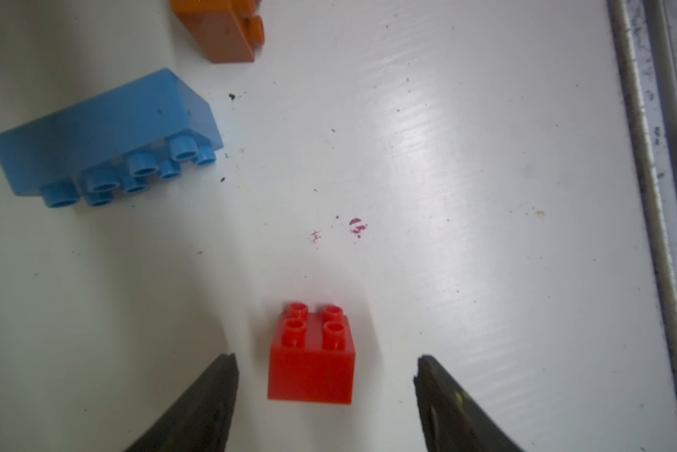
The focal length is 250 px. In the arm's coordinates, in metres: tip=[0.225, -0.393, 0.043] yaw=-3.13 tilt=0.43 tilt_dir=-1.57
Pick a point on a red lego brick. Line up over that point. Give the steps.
Red lego brick: at (310, 360)
Going straight down, the gripper lands at: (326, 367)
Gap right in the picture: about -0.006 m
Gap up in the picture: about 0.004 m
Picture right, in the arm's axes = (cos(yaw), sin(yaw)) = (cos(-3.13), sin(-3.13)) = (-1.000, -0.012)
Picture up, in the arm's axes = (-sin(yaw), cos(yaw)) = (0.012, -1.000)
Move = gap right * picture right + gap up * picture up = -0.006 * (-1.000, -0.012) + 0.004 * (0.012, -1.000) = (0.006, -0.004) m
New position = tip + move = (0.225, -0.393) + (0.006, -0.004) = (0.231, -0.397) m
Length of the move = sqrt(0.006^2 + (-0.004)^2) = 0.007 m
Lined up before the move (within 0.02 m)? 0.007 < 0.02, so yes
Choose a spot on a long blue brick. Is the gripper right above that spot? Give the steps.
Long blue brick: at (103, 145)
Going straight down, the gripper lands at: (326, 367)
Gap right in the picture: about -0.073 m
Gap up in the picture: about 0.076 m
Picture right, in the arm's axes = (cos(yaw), sin(yaw)) = (cos(-3.13), sin(-3.13)) = (-1.000, -0.012)
Picture up, in the arm's axes = (-sin(yaw), cos(yaw)) = (0.012, -1.000)
Move = gap right * picture right + gap up * picture up = -0.073 * (-1.000, -0.012) + 0.076 * (0.012, -1.000) = (0.074, -0.075) m
New position = tip + move = (0.225, -0.393) + (0.074, -0.075) = (0.299, -0.468) m
Length of the move = sqrt(0.074^2 + (-0.075)^2) = 0.105 m
Lined up (within 0.02 m)? 0.105 >= 0.02, so no
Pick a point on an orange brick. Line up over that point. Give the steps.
Orange brick: at (228, 30)
Going straight down, the gripper lands at: (326, 367)
Gap right in the picture: about -0.035 m
Gap up in the picture: about 0.116 m
Picture right, in the arm's axes = (cos(yaw), sin(yaw)) = (cos(-3.13), sin(-3.13)) = (-1.000, -0.012)
Picture up, in the arm's axes = (-sin(yaw), cos(yaw)) = (0.012, -1.000)
Move = gap right * picture right + gap up * picture up = -0.035 * (-1.000, -0.012) + 0.116 * (0.012, -1.000) = (0.036, -0.116) m
New position = tip + move = (0.225, -0.393) + (0.036, -0.116) = (0.261, -0.509) m
Length of the move = sqrt(0.036^2 + (-0.116)^2) = 0.121 m
Lined up before the move (within 0.02 m)? 0.121 >= 0.02, so no
